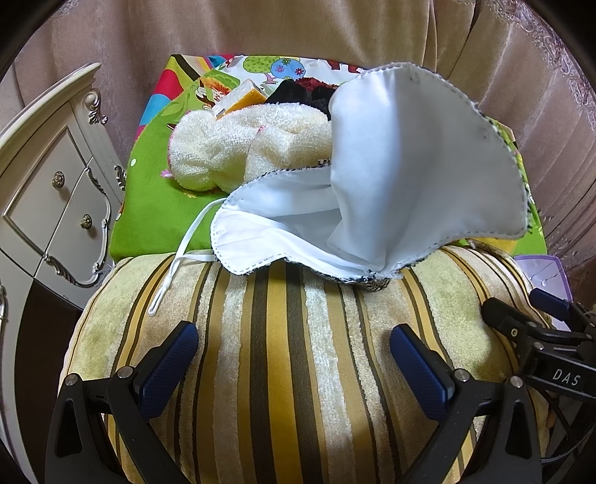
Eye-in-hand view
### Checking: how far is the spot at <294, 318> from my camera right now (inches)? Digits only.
4.5

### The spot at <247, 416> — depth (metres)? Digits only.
0.075

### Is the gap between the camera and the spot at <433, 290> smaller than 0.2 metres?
yes

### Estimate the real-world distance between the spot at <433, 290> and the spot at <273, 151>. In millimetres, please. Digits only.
145

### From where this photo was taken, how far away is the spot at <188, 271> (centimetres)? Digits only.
14.4

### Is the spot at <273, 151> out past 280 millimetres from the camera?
no

